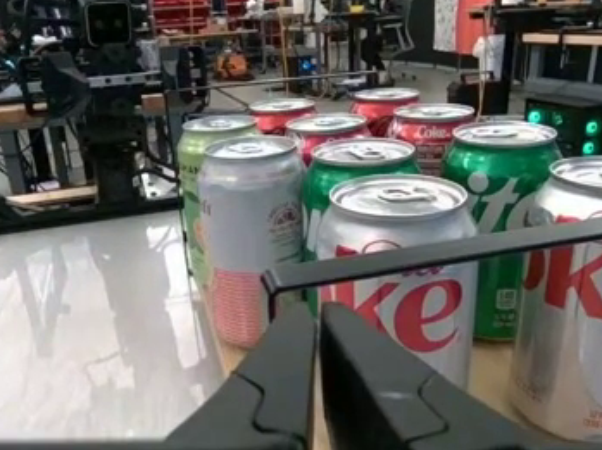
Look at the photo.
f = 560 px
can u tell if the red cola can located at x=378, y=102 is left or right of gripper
Hmm, right.

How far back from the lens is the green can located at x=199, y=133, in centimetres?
The depth is 39.0 cm.

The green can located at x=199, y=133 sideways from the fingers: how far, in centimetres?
Looks like 5.7 cm to the left.

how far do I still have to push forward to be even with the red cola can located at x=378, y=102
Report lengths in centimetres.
About 37.3 cm, forward only.

